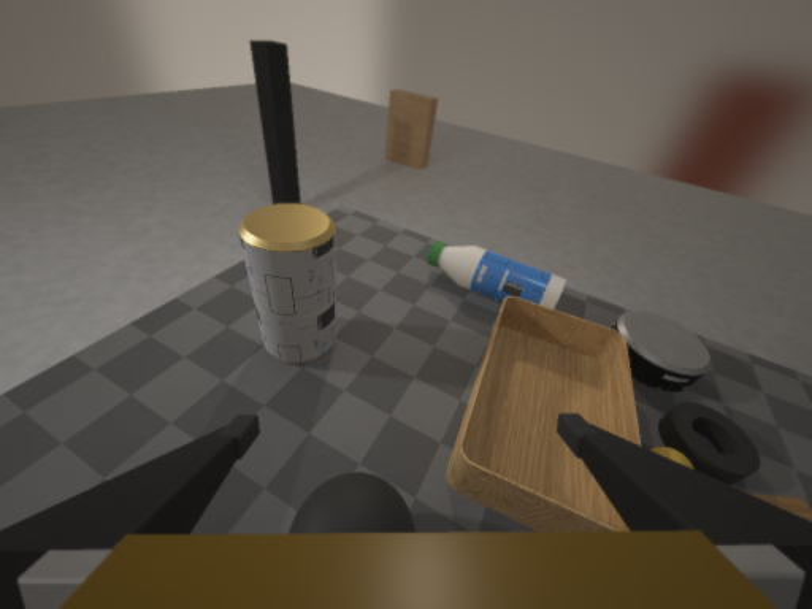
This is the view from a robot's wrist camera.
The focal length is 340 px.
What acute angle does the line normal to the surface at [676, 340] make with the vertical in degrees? approx. 0 deg
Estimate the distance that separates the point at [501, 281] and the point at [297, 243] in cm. approx. 23 centimeters
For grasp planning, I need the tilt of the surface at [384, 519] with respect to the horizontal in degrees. approx. 26 deg
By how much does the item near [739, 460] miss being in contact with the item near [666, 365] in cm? approx. 2 centimeters
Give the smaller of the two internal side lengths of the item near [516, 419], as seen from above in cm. approx. 11 centimeters
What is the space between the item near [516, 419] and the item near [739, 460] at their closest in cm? approx. 4 centimeters
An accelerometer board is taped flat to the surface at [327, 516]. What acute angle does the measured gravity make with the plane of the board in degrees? approx. 66 deg
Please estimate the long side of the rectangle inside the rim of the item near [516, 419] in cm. approx. 18 centimeters
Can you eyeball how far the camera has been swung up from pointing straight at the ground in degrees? approx. 50 deg
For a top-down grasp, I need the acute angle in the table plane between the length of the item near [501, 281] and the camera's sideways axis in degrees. approx. 29 deg
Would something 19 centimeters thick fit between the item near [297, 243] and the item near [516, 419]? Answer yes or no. no
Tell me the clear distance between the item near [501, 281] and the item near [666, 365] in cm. approx. 6 centimeters
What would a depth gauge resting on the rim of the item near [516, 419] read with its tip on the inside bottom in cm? approx. 4 centimeters
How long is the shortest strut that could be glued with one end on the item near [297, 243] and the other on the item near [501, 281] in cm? approx. 14 centimeters
